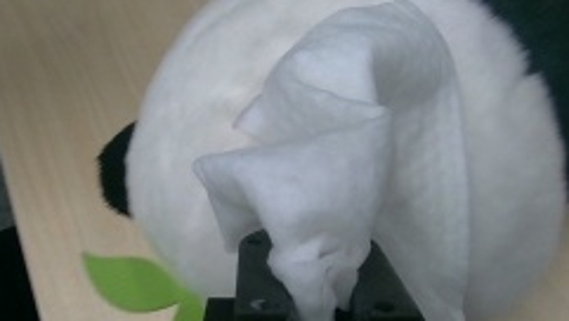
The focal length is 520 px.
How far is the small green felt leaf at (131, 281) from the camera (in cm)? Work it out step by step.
Real span ≈ 2.4 cm
Edge pixels: (129, 310), (133, 258)
Span in pixels = √((133 - 129)² + (310 - 258)²) = 52 px
Distance = focal length · real span / span in pixels = 520 · 2.4 / 52 = 24.0 cm
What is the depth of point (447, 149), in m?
0.098
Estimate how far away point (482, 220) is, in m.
0.109
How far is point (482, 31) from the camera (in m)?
0.122
